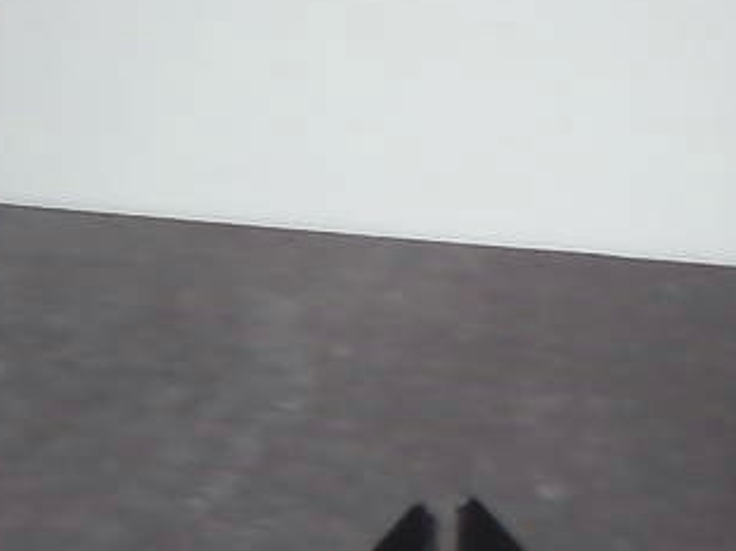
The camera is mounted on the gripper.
The estimated depth of the spot at pixel <13, 128> from the camera is 0.830 meters.
Looking through the camera, the spot at pixel <696, 20> is about 0.671 meters away.
The spot at pixel <247, 377> appears at a camera distance of 0.618 meters.
For the spot at pixel <713, 528> versus the spot at pixel <266, 105>, the deeper object is the spot at pixel <266, 105>.
Between the spot at pixel <696, 20> and the spot at pixel <713, 528>, the distance is 0.340 meters.
The distance from the spot at pixel <240, 53> to the spot at pixel <13, 128> is 0.197 meters.
Looking through the camera, the spot at pixel <240, 53> is about 0.757 meters away.
